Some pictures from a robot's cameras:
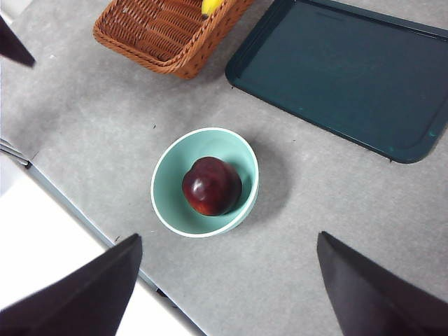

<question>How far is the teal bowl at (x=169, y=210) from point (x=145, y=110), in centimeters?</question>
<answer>20</answer>
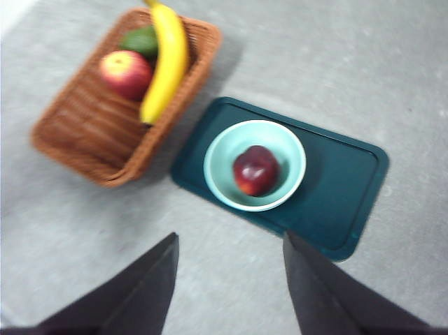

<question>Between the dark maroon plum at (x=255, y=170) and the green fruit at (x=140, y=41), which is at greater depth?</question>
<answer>green fruit</answer>
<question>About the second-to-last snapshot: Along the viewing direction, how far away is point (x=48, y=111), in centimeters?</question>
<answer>53</answer>
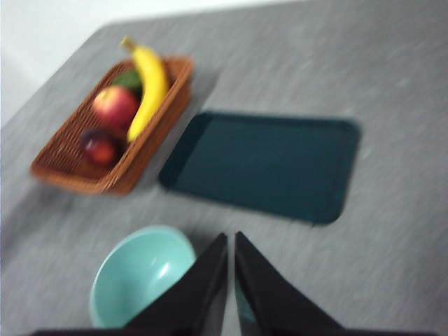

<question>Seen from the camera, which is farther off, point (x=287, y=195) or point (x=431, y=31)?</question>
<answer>point (x=431, y=31)</answer>
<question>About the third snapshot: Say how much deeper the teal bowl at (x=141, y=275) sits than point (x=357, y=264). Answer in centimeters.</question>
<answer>5</answer>
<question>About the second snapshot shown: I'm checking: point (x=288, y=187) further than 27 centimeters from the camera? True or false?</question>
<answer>True</answer>
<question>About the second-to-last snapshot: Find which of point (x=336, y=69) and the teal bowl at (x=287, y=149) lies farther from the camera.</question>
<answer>point (x=336, y=69)</answer>
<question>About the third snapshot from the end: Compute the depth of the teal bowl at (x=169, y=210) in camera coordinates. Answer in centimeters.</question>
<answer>32</answer>
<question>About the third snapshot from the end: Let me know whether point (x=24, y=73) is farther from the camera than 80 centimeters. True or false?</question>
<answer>False</answer>
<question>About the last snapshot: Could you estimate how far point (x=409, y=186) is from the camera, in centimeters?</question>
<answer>35</answer>
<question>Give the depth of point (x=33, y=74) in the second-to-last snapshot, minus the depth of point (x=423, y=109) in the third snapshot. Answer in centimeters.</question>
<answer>21</answer>
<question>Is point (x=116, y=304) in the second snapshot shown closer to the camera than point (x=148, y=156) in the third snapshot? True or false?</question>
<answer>True</answer>
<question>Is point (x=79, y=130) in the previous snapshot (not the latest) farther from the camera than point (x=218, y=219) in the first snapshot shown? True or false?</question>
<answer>True</answer>
